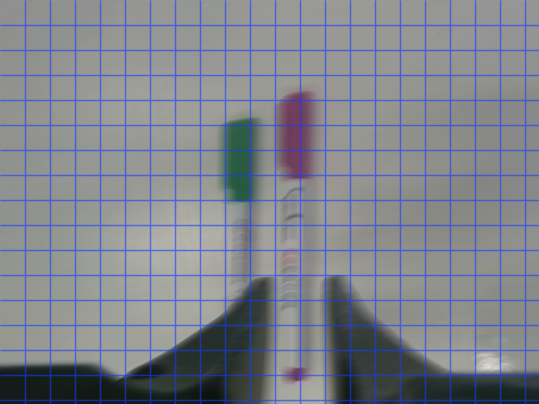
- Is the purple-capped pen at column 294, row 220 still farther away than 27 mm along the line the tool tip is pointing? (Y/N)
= Y.
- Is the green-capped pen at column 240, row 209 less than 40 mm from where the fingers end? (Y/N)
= N.
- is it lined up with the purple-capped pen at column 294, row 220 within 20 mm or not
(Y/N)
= N.
